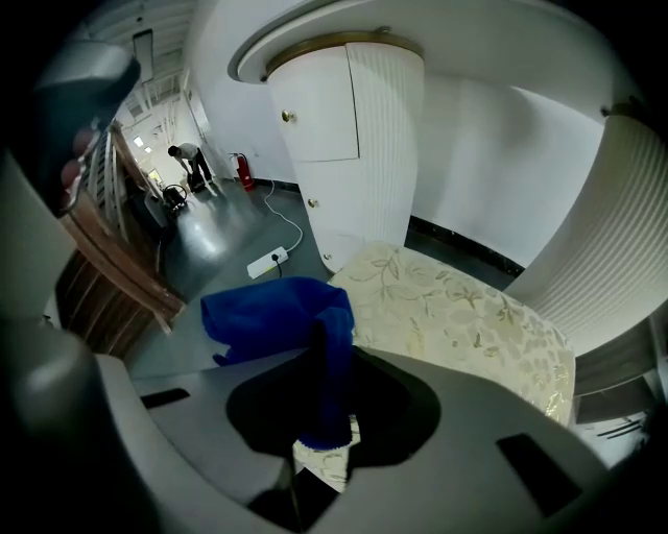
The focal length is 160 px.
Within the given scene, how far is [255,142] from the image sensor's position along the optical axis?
3.927ft

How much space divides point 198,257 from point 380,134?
55.85 inches

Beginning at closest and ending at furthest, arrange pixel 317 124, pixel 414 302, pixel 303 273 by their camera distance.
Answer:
1. pixel 414 302
2. pixel 317 124
3. pixel 303 273

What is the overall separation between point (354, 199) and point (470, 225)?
23.61 inches

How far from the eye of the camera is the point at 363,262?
0.179 metres

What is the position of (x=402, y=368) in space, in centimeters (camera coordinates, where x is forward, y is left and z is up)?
(6.9, -3.4, -5.2)

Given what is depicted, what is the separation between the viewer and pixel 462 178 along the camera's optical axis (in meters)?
0.478

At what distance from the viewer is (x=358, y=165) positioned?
0.300m

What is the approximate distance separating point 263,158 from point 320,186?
1454mm

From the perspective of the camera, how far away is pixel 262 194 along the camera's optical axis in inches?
58.95

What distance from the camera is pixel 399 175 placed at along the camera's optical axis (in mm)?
336

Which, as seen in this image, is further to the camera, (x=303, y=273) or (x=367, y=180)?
(x=303, y=273)

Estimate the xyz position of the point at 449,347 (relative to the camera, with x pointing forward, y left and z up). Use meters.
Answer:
(0.106, -0.095, -0.068)

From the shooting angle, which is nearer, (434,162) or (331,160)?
(331,160)

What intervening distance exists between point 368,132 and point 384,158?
0.215ft

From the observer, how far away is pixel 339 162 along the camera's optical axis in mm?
301

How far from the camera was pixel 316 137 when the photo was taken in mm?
268
